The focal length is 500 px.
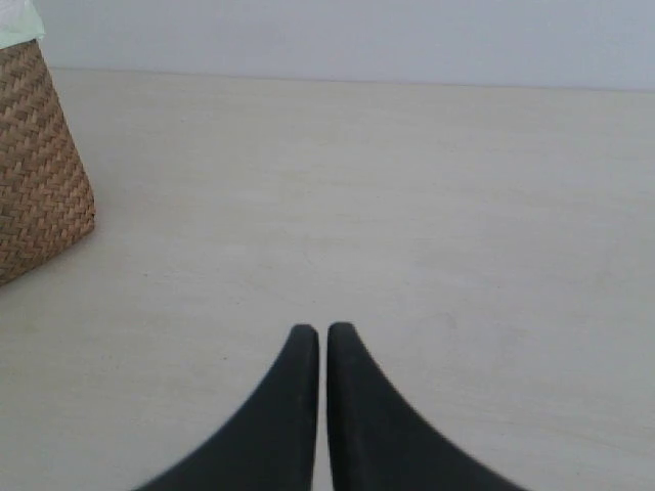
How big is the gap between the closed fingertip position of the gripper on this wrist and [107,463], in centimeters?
21.2

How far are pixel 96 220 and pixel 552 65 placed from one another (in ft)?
1.711

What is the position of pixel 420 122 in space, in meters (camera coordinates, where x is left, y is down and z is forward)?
(-0.104, -0.114, 0.561)

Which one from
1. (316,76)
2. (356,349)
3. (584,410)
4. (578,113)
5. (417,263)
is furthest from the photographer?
(316,76)

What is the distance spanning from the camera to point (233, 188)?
47.4 cm

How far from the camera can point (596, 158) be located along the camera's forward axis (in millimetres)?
485

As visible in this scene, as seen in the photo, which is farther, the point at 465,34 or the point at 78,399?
the point at 465,34

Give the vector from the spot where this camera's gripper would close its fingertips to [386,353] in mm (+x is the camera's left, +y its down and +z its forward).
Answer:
(-38, 49, 197)

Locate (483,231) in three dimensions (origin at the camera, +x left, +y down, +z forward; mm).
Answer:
(-126, 5, 406)

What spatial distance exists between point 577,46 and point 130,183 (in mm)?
508

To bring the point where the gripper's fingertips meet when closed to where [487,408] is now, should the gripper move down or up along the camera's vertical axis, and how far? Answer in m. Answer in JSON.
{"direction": "down", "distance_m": 0.071}

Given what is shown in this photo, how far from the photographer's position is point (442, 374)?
30.3 cm

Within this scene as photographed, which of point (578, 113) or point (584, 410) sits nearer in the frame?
point (584, 410)

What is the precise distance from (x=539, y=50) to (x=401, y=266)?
36.5 cm

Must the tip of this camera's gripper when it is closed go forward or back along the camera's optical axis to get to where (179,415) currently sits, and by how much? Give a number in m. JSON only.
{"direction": "forward", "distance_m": 0.169}

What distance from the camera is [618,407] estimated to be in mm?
281

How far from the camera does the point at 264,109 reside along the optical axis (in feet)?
1.991

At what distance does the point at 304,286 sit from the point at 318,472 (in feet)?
0.437

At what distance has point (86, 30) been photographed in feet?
2.301

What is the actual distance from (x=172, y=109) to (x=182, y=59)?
0.385ft

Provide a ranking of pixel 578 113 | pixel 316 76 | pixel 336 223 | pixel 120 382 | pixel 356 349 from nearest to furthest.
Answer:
pixel 356 349
pixel 120 382
pixel 336 223
pixel 578 113
pixel 316 76

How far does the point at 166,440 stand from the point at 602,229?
34.8cm

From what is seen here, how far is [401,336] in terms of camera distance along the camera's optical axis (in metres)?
0.327

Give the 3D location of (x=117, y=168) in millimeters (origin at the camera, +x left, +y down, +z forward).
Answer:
(211, -57, 513)

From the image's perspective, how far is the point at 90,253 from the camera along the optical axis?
16.10 inches

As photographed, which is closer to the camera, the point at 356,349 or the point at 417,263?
the point at 356,349

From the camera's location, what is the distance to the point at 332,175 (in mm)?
483
